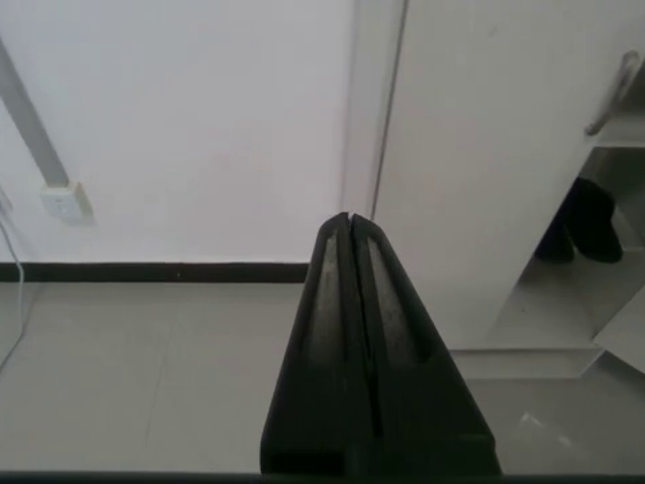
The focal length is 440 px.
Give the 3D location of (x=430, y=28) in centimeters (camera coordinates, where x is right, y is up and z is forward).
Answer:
(9.1, 17.9, 37.5)

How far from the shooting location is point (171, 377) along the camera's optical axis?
2.939ft

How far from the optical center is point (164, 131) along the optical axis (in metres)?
0.759

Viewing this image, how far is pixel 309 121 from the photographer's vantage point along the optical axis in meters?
0.753

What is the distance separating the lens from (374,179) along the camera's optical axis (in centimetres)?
49.2

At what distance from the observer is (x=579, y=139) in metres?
0.479

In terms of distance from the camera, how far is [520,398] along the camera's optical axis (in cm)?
90.2

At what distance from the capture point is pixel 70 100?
714 millimetres

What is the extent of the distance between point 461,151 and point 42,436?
0.888 m

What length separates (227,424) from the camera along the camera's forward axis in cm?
84.0

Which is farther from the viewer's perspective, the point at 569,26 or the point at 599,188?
the point at 599,188

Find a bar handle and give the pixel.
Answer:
(616,93)

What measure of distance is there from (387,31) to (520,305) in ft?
2.249

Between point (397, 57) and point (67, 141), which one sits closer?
point (397, 57)

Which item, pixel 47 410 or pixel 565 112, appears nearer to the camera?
pixel 565 112

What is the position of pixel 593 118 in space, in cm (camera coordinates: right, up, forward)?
(27.9, 12.7, 46.1)

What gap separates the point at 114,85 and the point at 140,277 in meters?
0.473

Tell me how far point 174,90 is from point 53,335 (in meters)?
0.615
